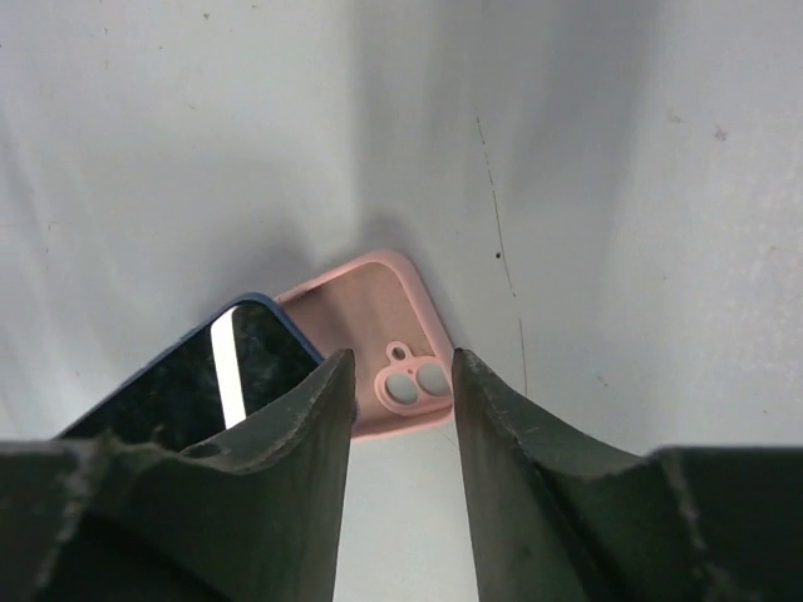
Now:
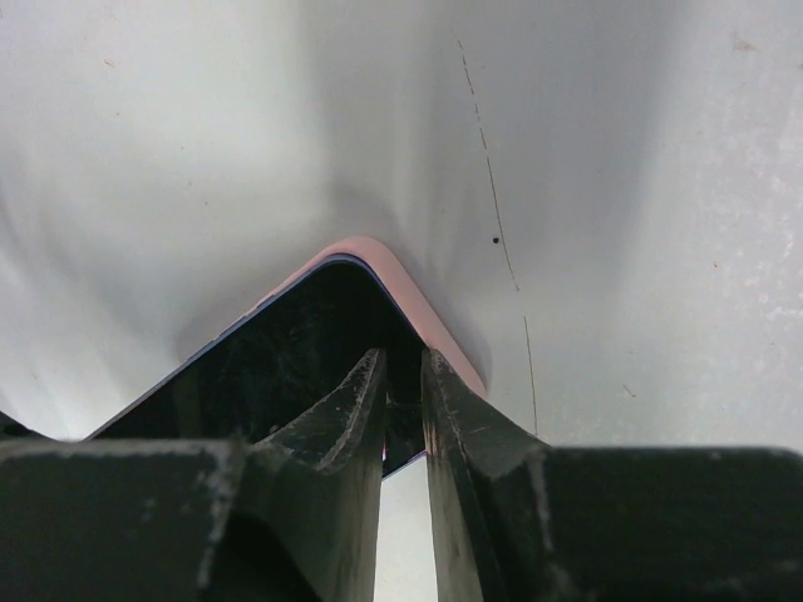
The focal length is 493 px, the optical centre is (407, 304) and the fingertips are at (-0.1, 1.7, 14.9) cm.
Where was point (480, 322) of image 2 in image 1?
[481, 321]
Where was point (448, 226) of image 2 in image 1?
[460, 243]
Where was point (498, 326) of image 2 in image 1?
[496, 325]
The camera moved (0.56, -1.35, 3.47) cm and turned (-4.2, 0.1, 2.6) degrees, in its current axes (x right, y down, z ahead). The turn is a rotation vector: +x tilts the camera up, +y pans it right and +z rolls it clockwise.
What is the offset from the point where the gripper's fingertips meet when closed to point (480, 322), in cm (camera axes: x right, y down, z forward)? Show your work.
Same point in image 1: (481, 321)
Lens distortion: small
Corrected for the turn = (481, 321) rotated by (4.2, -0.1, -2.6) degrees = (480, 282)
Shift in y = 282 - 322 = -40 px
Pixels from centre = 282 - 304 = -22 px
Depth = (focal length · move down - pixels from centre · move ahead) / shift = (493 · (-1.35) - (-22) · 3.47) / (-40) = (-665.55 - (-76.34)) / (-40) = -589.21 / (-40) = 14.7 cm
Right of the camera = (x - centre x) · depth / focal length = (480 - 407) · 14.7 / 493 = 2.2 cm
Down from the camera = (y - centre y) · depth / focal length = (322 - 304) · 14.7 / 493 = 0.5 cm
Offset = (right, down, depth) - fingertips = (2.2, 0.5, 14.7) - (-0.1, 1.7, 14.9) = (2.3, -1.2, -0.2) cm
Between the fingers? maybe
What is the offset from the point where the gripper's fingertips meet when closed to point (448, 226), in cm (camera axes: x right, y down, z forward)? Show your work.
Same point in image 1: (460, 243)
Lens distortion: small
Corrected for the turn = (460, 243) rotated by (4.2, -0.1, -2.6) degrees = (456, 204)
Shift in y = 204 - 226 = -22 px
Pixels from centre = 204 - 304 = -100 px
Depth = (focal length · move down - pixels from centre · move ahead) / shift = (493 · (-1.35) - (-100) · 3.47) / (-22) = (-665.55 - (-347)) / (-22) = -318.55 / (-22) = 14.5 cm
Right of the camera = (x - centre x) · depth / focal length = (448 - 407) · 14.5 / 493 = 1.2 cm
Down from the camera = (y - centre y) · depth / focal length = (226 - 304) · 14.5 / 493 = -2.3 cm
Offset = (right, down, depth) - fingertips = (1.2, -2.3, 14.5) - (-0.1, 1.7, 14.9) = (1.3, -4.0, -0.4) cm
Between the fingers? no
